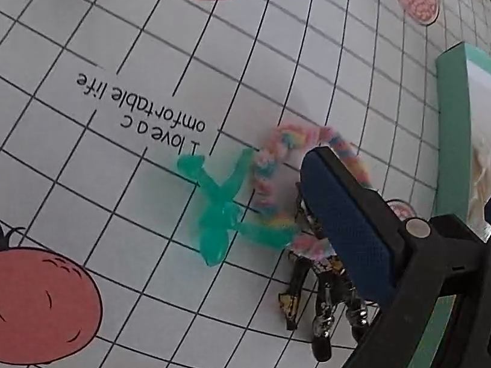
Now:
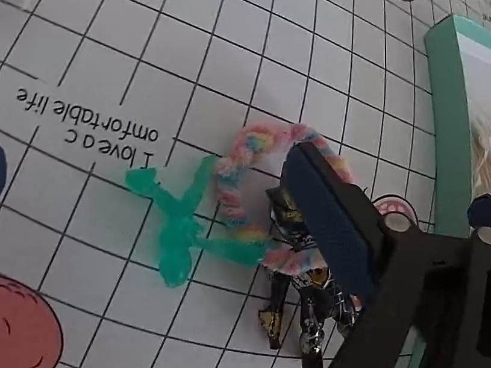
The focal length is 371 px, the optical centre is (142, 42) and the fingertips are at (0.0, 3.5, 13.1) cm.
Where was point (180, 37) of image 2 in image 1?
[228, 39]
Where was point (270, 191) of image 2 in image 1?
[298, 184]
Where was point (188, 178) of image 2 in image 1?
[229, 167]
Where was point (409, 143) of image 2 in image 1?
[416, 154]
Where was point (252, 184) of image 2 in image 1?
[284, 176]
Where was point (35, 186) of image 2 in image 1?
[90, 166]
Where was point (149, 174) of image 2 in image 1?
[197, 160]
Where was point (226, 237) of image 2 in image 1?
[258, 223]
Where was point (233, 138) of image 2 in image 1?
[270, 134]
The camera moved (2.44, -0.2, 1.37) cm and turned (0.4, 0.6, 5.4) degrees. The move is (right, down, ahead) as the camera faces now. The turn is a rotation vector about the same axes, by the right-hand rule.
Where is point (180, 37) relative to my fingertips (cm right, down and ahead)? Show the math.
Same point in image 1: (228, 39)
Lens distortion: small
Corrected for the turn = (228, 39) rotated by (-0.4, -0.6, -5.4) degrees = (223, 34)
Shift in x = 223 - 180 = 43 px
Pixels from centre = 223 - 142 = 81 px
Depth = (focal length * move right - pixels from centre * move ahead) / shift = (371 * 2.44 - 81 * 1.37) / 43 = (905.24 - 110.97) / 43 = 794.27 / 43 = 18.5 cm
Right of the camera = (x - centre x) * depth / focal length = (180 - 142) * 18.5 / 371 = 1.9 cm
Down from the camera = (y - centre y) * depth / focal length = (37 - 42) * 18.5 / 371 = -0.2 cm
From the fingertips = (right, down, depth) - fingertips = (1.9, -0.2, 18.5) - (0.0, 3.5, 13.1) = (1.9, -3.7, 5.4) cm
Is that point where the fingertips would close? no
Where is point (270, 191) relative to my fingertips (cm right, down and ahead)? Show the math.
Same point in image 1: (298, 184)
Lens distortion: too large to triangulate
Estimated depth ≈ 14.0 cm
Right of the camera ≈ 5.4 cm
Down from the camera ≈ 6.2 cm
From the fingertips = (right, down, depth) - fingertips = (5.4, 6.2, 14.0) - (0.0, 3.5, 13.1) = (5.4, 2.7, 0.9) cm
Is that point where the fingertips would close? no
